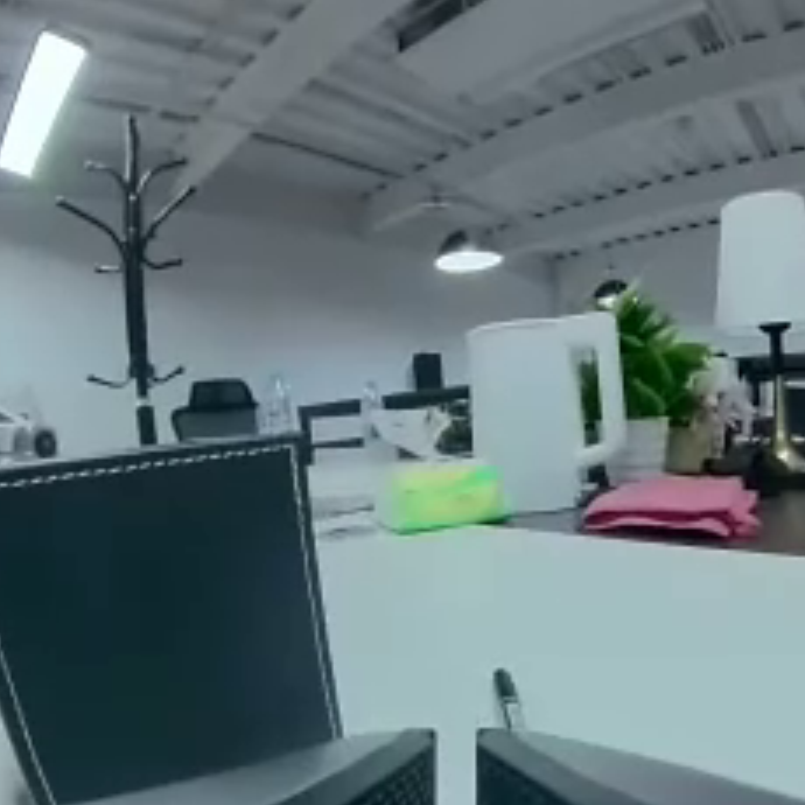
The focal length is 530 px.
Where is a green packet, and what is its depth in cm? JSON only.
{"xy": [446, 498], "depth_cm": 54.9}
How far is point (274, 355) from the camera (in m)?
3.963
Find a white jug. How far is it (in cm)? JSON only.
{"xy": [537, 418], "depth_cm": 61.9}
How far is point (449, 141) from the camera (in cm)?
372.6
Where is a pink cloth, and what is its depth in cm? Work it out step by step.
Pixel: (670, 512)
Endpoints: (586, 509), (754, 509)
Apparent span = 754 - 586 = 168 px
True span: about 16.4 cm
Distance from the camera = focal length * true span / apparent span = 530 * 16.4 / 168 = 51.7 cm
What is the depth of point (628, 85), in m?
2.965
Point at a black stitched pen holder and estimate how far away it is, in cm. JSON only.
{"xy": [152, 624], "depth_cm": 12.3}
